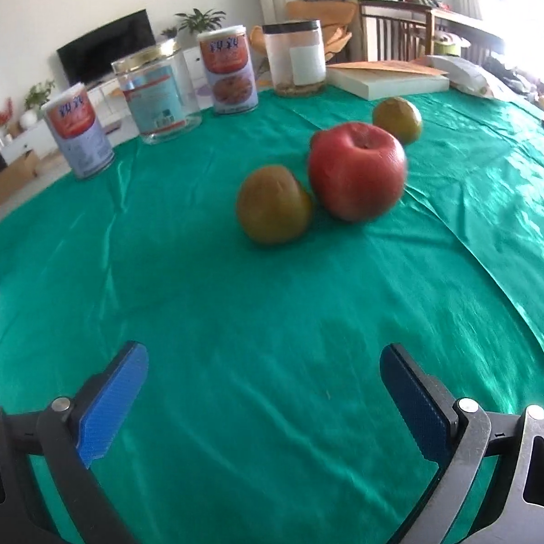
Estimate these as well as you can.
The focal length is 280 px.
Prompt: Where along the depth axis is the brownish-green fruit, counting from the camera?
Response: Approx. 158 mm

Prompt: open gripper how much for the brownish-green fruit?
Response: Approx. 44 mm

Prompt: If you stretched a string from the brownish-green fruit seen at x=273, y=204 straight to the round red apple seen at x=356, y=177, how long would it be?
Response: Approx. 51 mm

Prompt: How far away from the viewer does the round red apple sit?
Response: Approx. 152 mm

